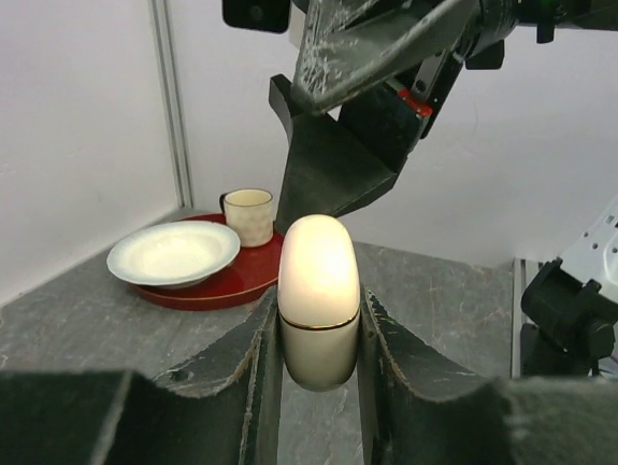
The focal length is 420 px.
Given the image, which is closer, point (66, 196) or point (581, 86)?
point (581, 86)

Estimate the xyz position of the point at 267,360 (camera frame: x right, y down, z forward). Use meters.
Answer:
(-0.009, 0.027, 0.089)

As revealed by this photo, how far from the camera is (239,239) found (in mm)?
724

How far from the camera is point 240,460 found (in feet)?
0.21

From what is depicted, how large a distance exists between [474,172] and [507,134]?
8.2cm

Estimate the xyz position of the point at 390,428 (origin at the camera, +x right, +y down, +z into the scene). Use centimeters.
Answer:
(1.3, 3.2, 6.7)

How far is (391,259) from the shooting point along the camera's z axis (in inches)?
29.82

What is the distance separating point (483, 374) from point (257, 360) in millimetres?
499

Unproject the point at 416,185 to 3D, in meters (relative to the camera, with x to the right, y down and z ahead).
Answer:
(0.199, -0.086, 0.772)

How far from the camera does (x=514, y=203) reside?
717 mm

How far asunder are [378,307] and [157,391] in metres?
0.09

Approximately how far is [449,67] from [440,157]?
1.860 feet

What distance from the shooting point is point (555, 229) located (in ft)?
2.32

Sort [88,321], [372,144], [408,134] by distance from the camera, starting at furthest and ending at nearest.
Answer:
[88,321]
[372,144]
[408,134]

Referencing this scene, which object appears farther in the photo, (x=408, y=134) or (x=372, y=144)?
(x=372, y=144)

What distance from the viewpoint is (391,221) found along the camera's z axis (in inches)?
32.20

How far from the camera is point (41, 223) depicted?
0.71 m

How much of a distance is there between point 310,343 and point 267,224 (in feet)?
2.23

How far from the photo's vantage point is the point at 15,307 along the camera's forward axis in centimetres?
63.5

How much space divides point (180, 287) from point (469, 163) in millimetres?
522

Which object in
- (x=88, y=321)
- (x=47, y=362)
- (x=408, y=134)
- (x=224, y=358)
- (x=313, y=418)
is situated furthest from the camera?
(x=88, y=321)

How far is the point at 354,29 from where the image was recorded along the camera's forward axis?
0.15 m
